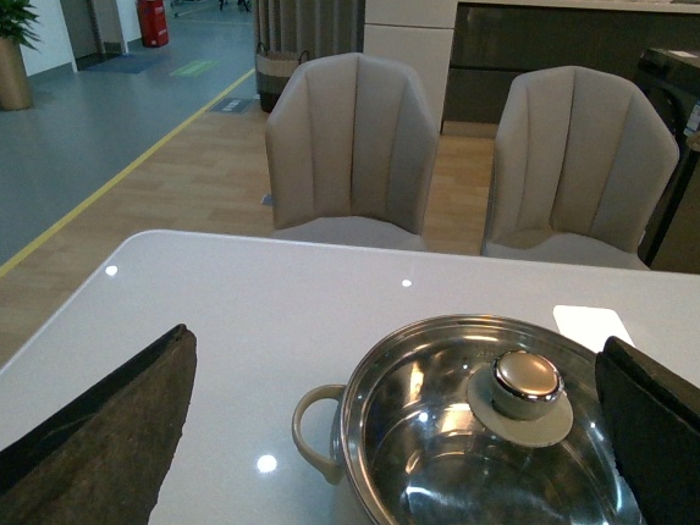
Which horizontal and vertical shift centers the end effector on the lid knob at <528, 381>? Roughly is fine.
104 mm right, 159 mm down
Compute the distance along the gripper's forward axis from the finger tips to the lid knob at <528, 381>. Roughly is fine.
145 mm
